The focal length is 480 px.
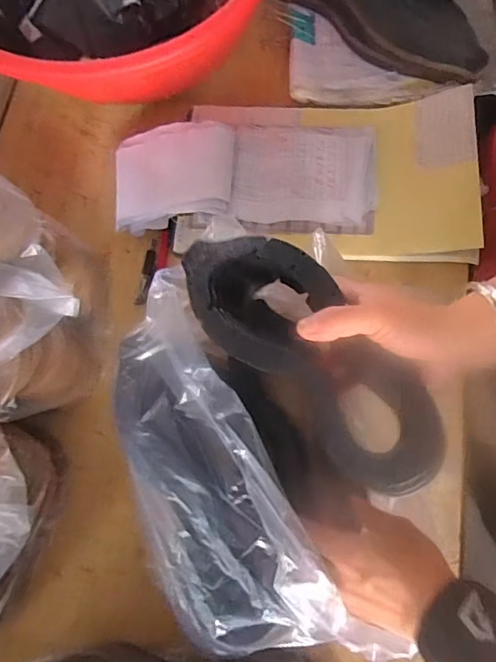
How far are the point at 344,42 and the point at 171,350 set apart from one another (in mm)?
467

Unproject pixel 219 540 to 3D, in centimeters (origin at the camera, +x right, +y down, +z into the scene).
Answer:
(-1.6, 14.8, 35.9)

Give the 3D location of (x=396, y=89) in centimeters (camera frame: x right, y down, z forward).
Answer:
(19.1, -31.0, 56.5)

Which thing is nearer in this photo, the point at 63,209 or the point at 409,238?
the point at 409,238

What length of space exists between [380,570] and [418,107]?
50.2 centimetres

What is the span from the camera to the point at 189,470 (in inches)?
14.86

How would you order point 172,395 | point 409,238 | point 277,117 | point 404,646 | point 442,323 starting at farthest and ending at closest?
point 277,117, point 409,238, point 172,395, point 404,646, point 442,323

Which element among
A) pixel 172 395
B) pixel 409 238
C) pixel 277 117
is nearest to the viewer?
pixel 172 395

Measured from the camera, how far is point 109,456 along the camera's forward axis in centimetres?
54.3

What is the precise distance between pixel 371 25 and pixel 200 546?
0.571 m

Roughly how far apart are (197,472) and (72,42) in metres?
0.481

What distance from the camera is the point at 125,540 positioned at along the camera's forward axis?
51.7 centimetres

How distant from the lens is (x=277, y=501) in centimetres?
36.4

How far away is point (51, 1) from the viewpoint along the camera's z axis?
1.741 feet

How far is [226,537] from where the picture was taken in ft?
1.168

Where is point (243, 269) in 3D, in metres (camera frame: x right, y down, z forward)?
(0.000, -0.047, 0.358)

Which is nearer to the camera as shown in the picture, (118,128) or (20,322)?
(20,322)

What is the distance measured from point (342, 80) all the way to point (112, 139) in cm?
30.5

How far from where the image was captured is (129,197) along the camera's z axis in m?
0.564

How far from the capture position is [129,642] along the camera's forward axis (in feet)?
1.600

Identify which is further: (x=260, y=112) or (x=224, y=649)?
(x=260, y=112)

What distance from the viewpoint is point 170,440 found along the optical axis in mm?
390

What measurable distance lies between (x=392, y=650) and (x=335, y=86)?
0.585 metres
